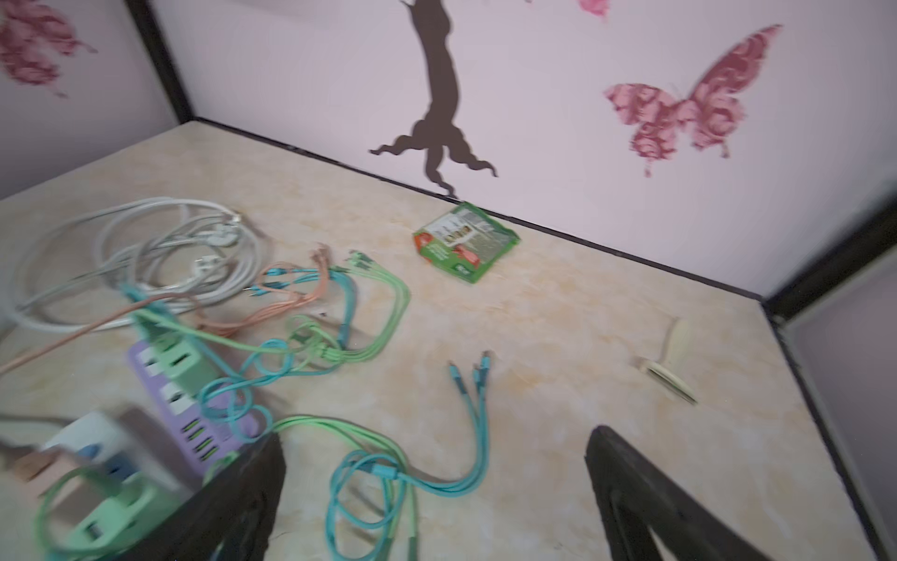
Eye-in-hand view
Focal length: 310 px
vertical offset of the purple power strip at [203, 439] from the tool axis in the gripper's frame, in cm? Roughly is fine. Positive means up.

-15

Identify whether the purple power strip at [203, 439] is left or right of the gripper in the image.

left

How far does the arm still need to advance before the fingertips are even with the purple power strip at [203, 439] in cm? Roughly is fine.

11

